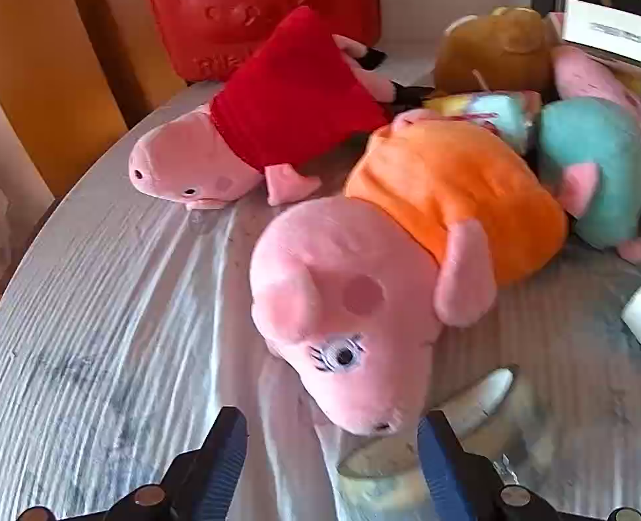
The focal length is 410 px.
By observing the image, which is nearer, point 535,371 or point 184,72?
point 535,371

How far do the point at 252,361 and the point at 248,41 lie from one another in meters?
0.409

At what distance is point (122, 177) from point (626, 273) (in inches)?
18.26

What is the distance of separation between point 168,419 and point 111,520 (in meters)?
0.158

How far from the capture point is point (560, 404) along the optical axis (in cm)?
17.6

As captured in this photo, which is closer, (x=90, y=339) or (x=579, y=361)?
(x=579, y=361)

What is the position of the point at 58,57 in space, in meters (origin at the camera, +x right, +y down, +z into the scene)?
(-0.417, -0.343, 0.496)

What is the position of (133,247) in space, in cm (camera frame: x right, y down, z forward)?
(-15.3, -1.4, 31.0)

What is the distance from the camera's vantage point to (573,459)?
0.509 ft

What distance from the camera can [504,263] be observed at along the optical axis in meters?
0.189

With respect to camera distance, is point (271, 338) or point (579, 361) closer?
point (271, 338)

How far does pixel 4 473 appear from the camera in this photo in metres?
0.187

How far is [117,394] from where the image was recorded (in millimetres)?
220

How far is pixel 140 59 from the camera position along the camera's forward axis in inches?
21.51

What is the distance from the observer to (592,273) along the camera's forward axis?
22.8cm

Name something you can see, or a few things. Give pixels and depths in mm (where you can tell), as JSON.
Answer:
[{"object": "worn tape roll", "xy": [482, 396]}, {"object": "orange dress", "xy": [468, 195], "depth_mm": 181}]

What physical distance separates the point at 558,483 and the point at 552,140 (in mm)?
196

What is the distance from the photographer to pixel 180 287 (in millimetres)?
270
